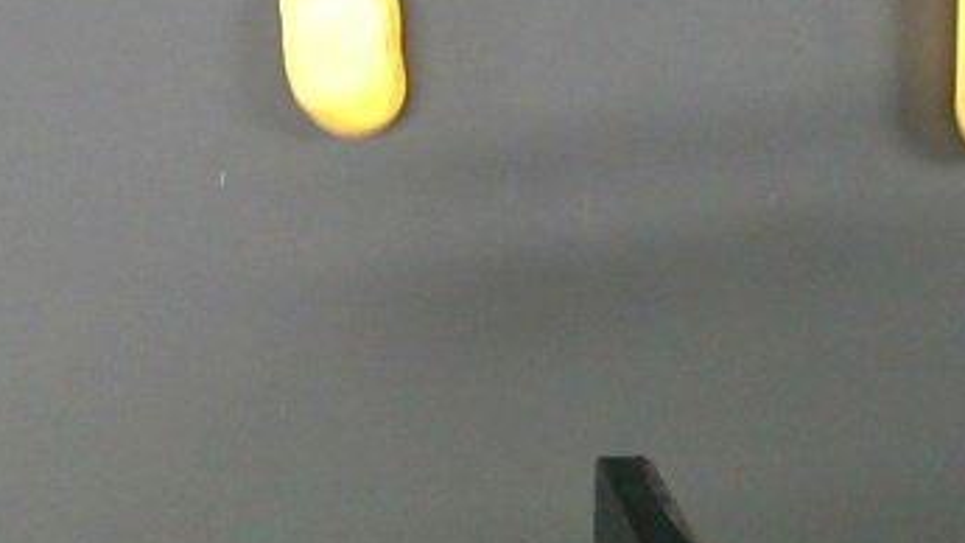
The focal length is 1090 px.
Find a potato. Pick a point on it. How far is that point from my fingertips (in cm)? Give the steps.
Where the fingertips would meet: pixel (281, 531), depth ≈ 16.4 cm
Potato: pixel (345, 43), depth ≈ 54.5 cm
Forward = object depth - fingertip depth = 54.5 - 16.4 = 38.1 cm
Right of the fingertips ≈ 0.8 cm
Down from the fingertips ≈ -10.1 cm
Straight-line distance = √(forward² + right² + down²) = √(38.1² + 0.8² + (-10.1)²) = 39.4 cm
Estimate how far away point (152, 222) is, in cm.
60.4
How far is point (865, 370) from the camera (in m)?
0.627
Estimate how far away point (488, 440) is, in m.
0.637
